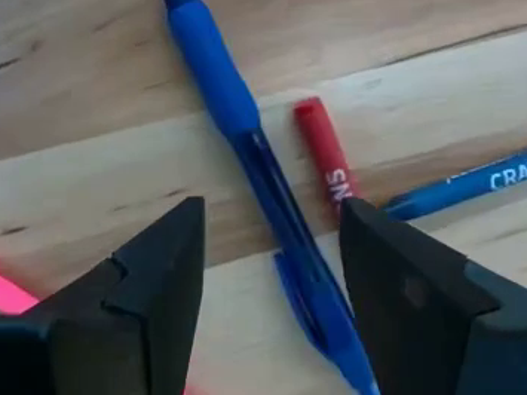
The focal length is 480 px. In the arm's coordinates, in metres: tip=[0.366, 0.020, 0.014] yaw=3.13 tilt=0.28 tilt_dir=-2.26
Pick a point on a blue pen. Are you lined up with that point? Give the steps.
Blue pen: at (248, 149)
Where the gripper would land: (259, 197)
Error right in the picture: about -0.002 m
Error up in the picture: about 0.014 m
Picture right, in the arm's axes = (cos(yaw), sin(yaw)) = (cos(3.13), sin(3.13)) = (-1.000, 0.012)
Picture up, in the arm's axes = (-sin(yaw), cos(yaw)) = (-0.012, -1.000)
Move = error right * picture right + error up * picture up = -0.002 * (-1.000, 0.012) + 0.014 * (-0.012, -1.000) = (0.002, -0.014) m
Target = tip + move = (0.366, 0.020) + (0.002, -0.014) = (0.368, 0.006) m
Length of the move = sqrt(0.002^2 + (-0.014)^2) = 0.014 m
Lined up (within 0.02 m)? 0.014 < 0.02, so yes
